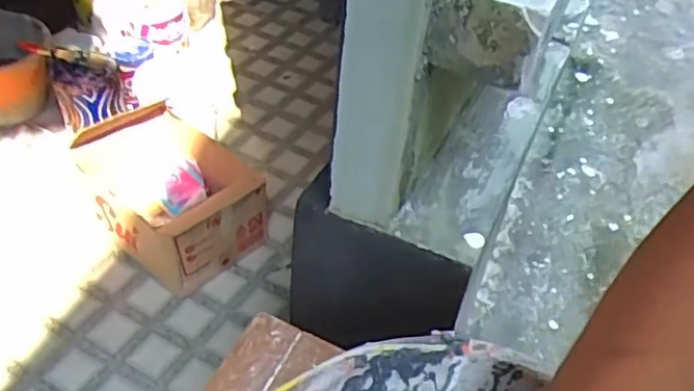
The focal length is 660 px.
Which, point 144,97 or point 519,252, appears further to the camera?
point 144,97

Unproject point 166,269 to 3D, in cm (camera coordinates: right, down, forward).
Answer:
(-35.8, 14.7, 131.3)

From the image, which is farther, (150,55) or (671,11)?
(671,11)

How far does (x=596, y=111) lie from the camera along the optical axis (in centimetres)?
193.2

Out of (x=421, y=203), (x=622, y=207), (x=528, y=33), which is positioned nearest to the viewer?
(x=528, y=33)

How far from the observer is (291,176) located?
161.5 cm

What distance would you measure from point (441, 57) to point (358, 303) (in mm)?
333

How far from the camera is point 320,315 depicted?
2.676ft

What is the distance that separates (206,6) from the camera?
1.97 metres

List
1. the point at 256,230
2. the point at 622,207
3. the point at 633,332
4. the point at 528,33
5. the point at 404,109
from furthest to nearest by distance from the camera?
the point at 622,207 > the point at 256,230 > the point at 404,109 > the point at 528,33 > the point at 633,332

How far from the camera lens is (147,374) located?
3.936ft

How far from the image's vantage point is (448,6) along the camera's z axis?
1.804 ft

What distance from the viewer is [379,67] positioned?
597mm

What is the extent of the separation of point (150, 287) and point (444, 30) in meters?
0.96

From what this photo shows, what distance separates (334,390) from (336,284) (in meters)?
0.29

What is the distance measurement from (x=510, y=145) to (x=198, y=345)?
2.349 feet

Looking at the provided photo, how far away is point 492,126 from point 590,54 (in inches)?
56.02

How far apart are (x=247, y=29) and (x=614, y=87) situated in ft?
3.79

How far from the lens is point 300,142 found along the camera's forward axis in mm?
1738

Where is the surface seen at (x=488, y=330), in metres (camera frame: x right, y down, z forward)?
(0.273, 0.259, 1.273)

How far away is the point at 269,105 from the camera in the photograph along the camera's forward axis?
5.872 ft

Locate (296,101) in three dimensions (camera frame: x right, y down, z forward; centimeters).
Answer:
(-13.8, -25.7, 180.5)
